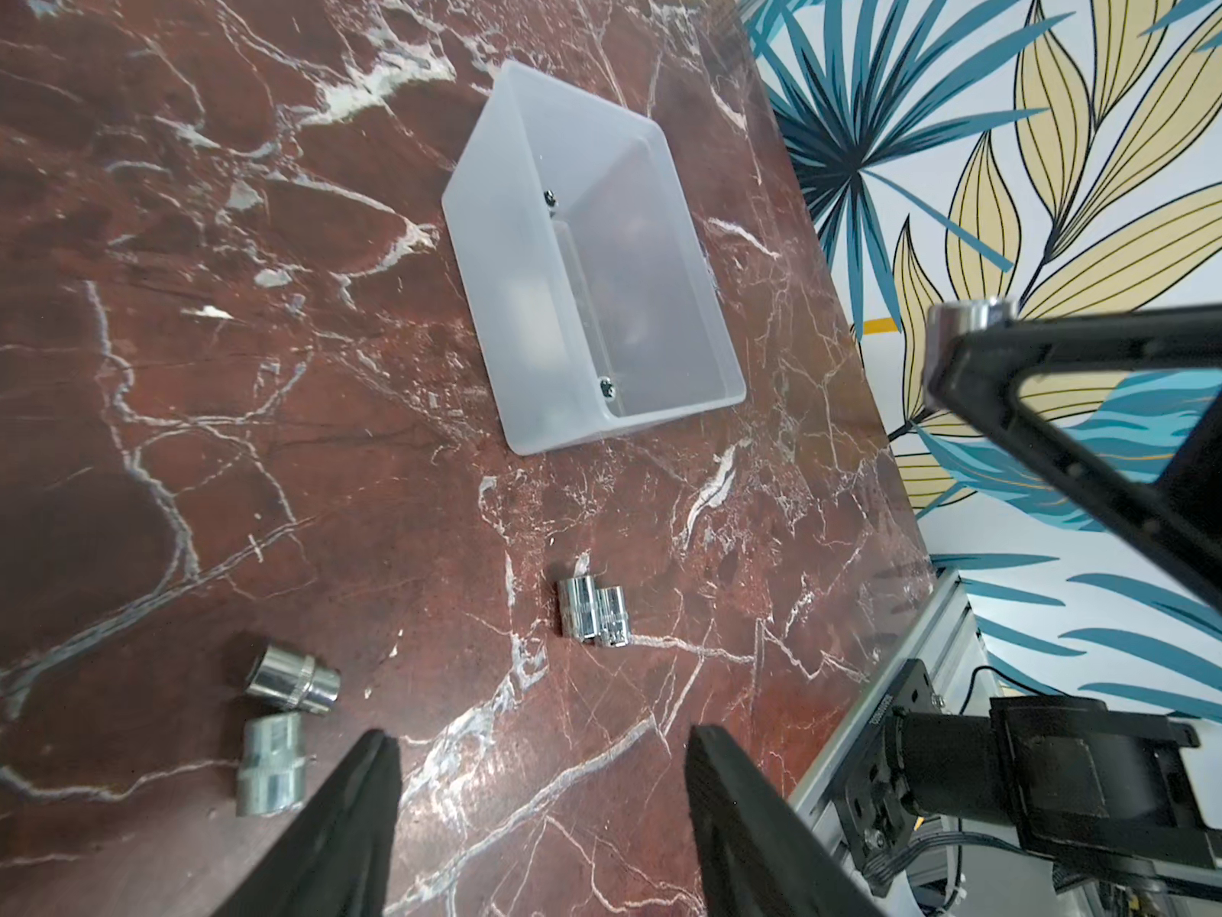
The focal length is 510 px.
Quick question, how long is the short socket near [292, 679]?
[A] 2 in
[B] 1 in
B
